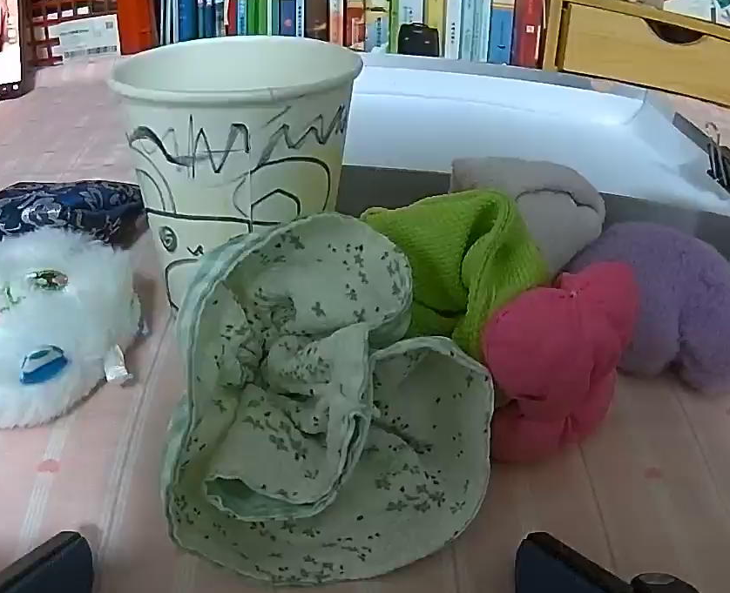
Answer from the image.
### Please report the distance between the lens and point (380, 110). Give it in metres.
0.411

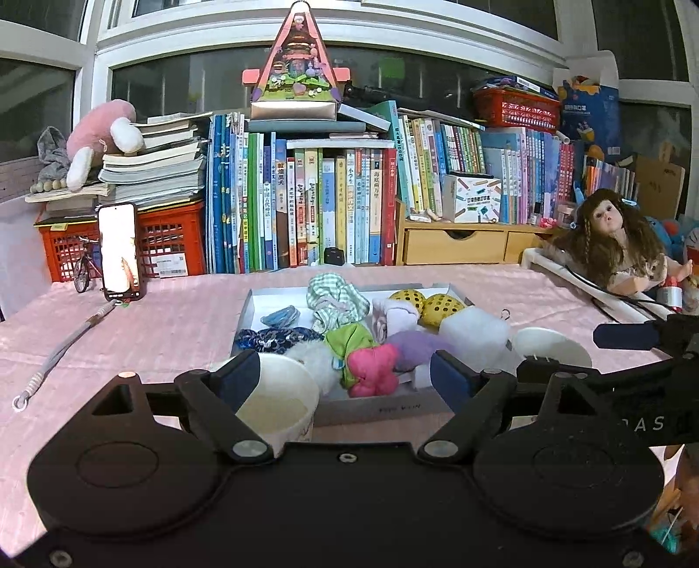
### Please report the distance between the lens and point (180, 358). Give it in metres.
0.327

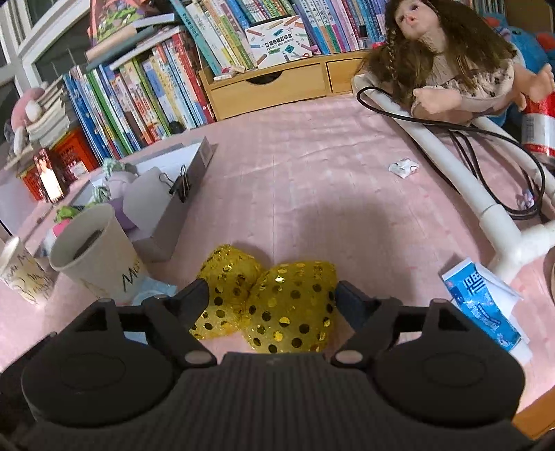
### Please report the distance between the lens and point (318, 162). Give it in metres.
0.297

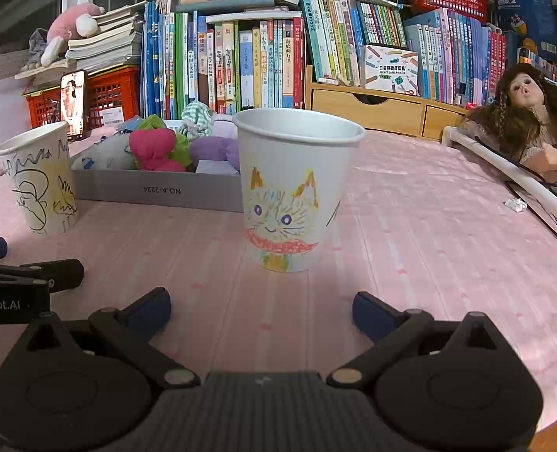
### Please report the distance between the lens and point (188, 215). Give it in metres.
0.226

